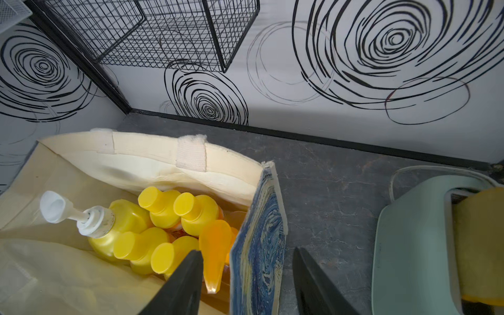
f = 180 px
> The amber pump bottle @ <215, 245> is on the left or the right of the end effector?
left
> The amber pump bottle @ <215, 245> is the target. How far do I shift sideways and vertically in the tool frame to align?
0.029 m left, 0.052 m down
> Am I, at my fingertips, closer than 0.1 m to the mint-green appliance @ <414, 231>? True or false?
false
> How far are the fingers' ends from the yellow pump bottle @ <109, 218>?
0.228 m
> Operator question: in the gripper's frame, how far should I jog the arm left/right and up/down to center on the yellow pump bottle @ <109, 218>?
0.182 m left, 0.083 m down
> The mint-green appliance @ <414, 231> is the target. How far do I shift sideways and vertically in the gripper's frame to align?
0.226 m right, 0.103 m down
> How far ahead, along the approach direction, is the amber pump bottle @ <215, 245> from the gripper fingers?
0.047 m
